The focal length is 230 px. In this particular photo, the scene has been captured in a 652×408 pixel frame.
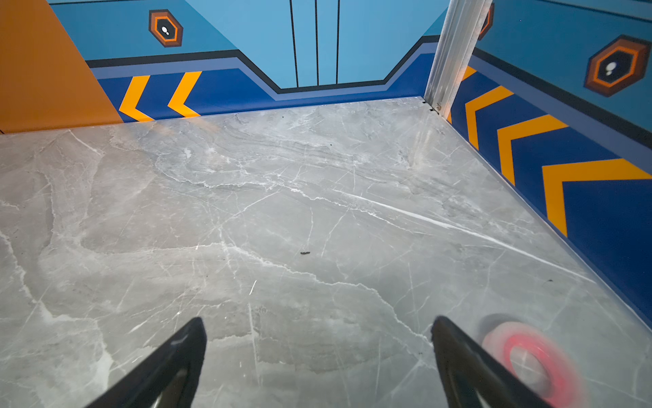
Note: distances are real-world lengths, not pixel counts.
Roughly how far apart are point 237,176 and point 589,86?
386 millimetres

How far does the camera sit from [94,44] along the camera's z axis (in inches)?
13.47

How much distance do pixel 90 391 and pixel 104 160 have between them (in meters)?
0.28

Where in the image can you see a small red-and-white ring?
(529, 360)

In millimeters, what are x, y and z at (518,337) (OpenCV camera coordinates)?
(137, 88, 158)

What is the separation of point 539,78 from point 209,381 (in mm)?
435

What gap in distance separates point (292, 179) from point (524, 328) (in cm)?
23.9

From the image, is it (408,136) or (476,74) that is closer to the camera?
(408,136)

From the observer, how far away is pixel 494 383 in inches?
2.55

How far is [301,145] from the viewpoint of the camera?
0.32 m

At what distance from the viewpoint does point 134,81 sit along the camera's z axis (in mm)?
379

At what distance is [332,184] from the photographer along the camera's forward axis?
268mm

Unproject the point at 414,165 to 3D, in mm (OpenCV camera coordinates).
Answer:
(118, -42, 287)

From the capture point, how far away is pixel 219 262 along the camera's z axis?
0.673 feet

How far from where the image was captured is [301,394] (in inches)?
5.60

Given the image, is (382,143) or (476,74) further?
(476,74)

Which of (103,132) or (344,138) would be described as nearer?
(344,138)

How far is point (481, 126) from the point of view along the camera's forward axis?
1.200 ft
